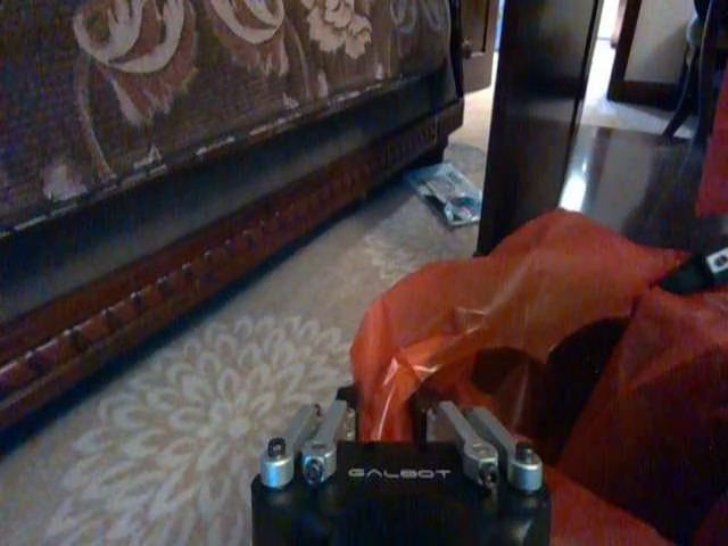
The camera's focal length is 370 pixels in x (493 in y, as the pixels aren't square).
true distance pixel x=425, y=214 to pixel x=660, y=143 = 138.7 centimeters.
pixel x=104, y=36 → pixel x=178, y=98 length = 8.2 centimeters.
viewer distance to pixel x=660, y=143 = 172.2 centimeters.
